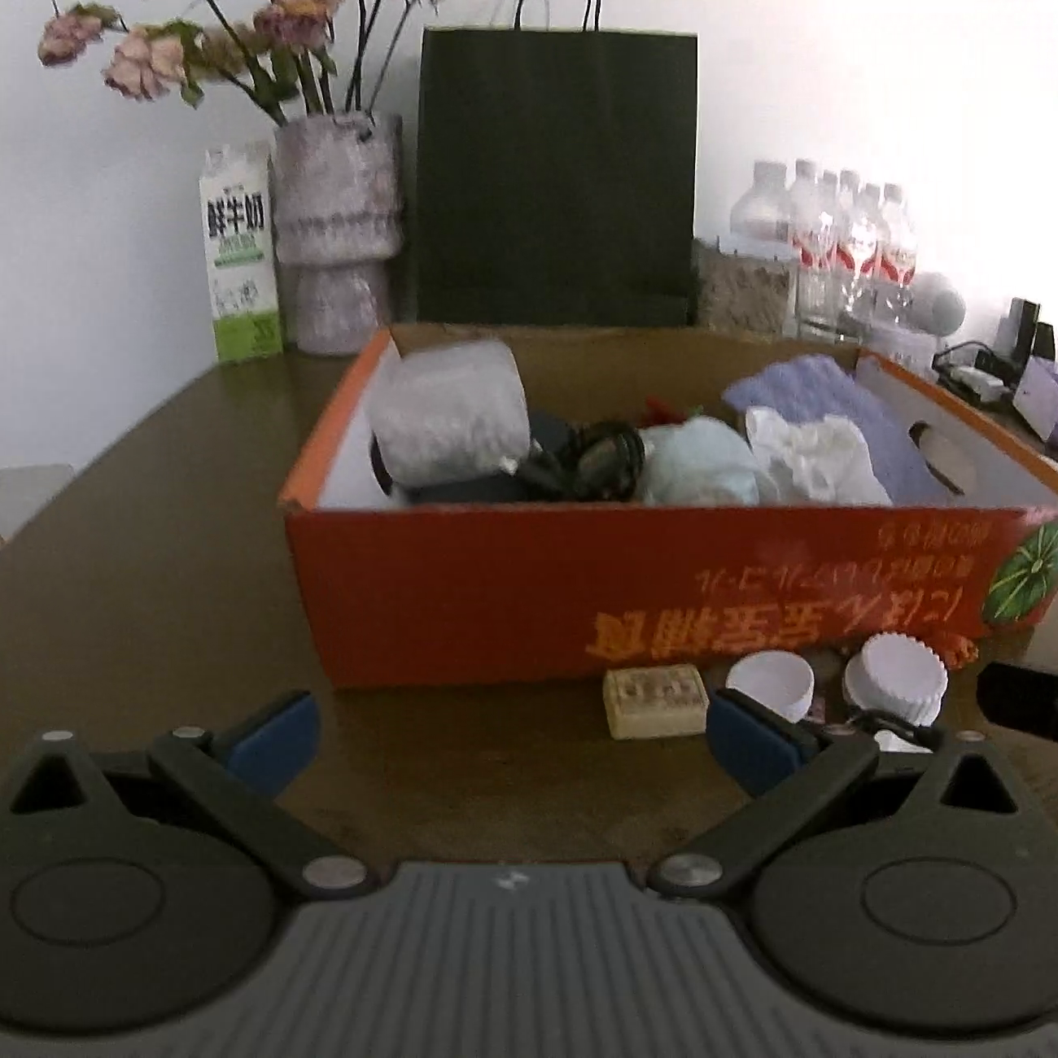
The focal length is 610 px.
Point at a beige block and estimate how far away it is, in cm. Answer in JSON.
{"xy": [654, 702], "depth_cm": 18.4}
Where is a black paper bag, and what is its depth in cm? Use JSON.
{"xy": [557, 176], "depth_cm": 47.5}
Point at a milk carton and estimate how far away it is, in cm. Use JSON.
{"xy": [239, 253], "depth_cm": 51.8}
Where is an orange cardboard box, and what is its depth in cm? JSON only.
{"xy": [487, 603], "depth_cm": 17.8}
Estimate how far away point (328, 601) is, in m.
0.176
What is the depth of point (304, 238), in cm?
49.5
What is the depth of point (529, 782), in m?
0.174
